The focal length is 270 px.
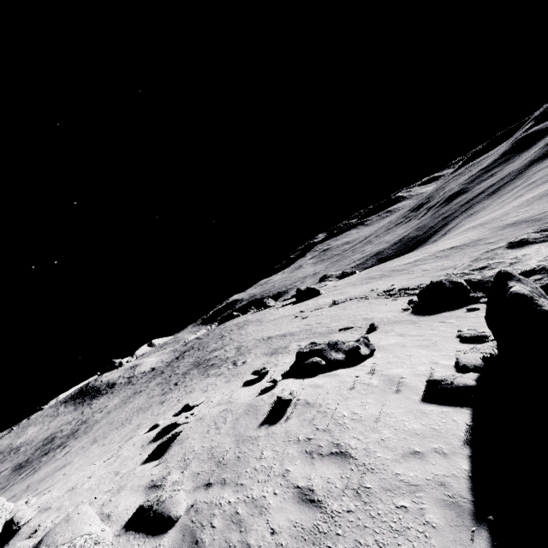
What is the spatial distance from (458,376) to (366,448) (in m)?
3.19

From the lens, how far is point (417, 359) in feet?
30.8

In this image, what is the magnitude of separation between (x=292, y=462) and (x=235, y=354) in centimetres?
1968

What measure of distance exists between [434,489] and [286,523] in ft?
7.83

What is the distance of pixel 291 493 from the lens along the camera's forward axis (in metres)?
4.88

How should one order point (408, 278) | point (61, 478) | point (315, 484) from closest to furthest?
point (315, 484)
point (61, 478)
point (408, 278)

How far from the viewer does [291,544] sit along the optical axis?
13.2ft

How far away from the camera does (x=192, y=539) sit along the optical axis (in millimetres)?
4543

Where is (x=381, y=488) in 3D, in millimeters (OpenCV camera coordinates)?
(1773, 3538, 4520)

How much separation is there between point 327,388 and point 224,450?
337 cm

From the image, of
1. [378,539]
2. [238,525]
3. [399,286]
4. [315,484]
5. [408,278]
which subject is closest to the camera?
[378,539]

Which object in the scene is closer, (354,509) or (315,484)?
(354,509)

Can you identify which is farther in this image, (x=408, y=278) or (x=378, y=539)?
(x=408, y=278)

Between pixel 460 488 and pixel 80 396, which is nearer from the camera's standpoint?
pixel 460 488

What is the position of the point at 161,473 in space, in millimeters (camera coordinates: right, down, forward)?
(-2848, 5035, 6930)

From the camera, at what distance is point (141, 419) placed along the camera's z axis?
686 inches

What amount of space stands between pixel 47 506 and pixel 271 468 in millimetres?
5871

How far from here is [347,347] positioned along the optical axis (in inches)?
430

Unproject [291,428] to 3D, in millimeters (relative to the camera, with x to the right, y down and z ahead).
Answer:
(433, 3816, 6766)

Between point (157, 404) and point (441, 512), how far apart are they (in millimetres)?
20025

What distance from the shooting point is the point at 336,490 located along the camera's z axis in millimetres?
4711

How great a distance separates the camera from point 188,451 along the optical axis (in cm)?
755

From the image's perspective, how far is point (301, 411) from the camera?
291 inches
